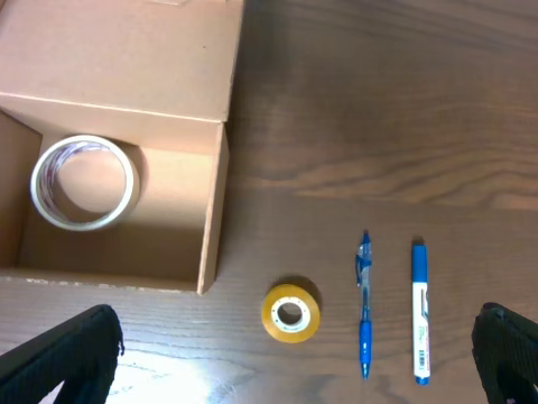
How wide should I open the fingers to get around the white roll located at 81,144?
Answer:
Around 9.2 centimetres across.
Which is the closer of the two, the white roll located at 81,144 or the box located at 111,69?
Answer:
That's the box.
